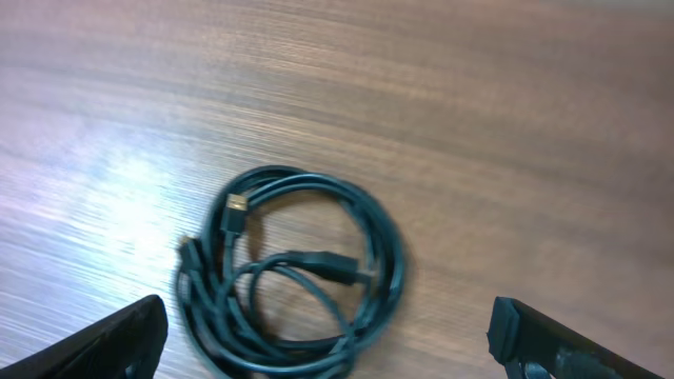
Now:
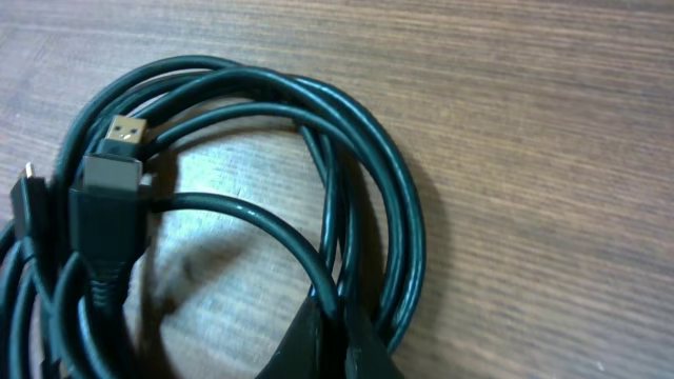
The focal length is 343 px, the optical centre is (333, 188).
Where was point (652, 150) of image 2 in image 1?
[453, 221]
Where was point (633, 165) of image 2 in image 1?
[445, 228]
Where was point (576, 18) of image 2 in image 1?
[427, 154]
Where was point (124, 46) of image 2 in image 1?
[175, 143]
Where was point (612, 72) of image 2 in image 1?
[440, 183]
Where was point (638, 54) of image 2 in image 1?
[451, 175]
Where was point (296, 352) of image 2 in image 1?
on the gripper
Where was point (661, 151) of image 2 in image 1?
[457, 221]
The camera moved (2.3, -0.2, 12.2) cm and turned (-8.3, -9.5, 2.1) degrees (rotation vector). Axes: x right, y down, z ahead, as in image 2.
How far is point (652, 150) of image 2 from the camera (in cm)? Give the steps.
Same point in image 1: (453, 221)
Lens distortion: small
Corrected for the turn = (453, 221) rotated by (8.3, 9.5, -2.1) degrees = (521, 166)
Parallax in x = 521 - 652 = -131 px
Pixels from centre = 521 - 333 = 188 px
Depth = (focal length * move right - pixels from centre * move ahead) / parallax = (343 * 2.3 - 188 * 12.2) / (-131) = (788.9 - 2293.6) / (-131) = -1504.7 / (-131) = 11.5 cm
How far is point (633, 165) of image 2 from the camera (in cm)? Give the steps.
Same point in image 1: (445, 228)
Lens distortion: small
Corrected for the turn = (445, 228) rotated by (8.3, 9.5, -2.1) degrees = (512, 174)
Parallax in x = 512 - 633 = -121 px
Pixels from centre = 512 - 333 = 179 px
Depth = (focal length * move right - pixels from centre * move ahead) / parallax = (343 * 2.3 - 179 * 12.2) / (-121) = (788.9 - 2183.8) / (-121) = -1394.9 / (-121) = 11.5 cm
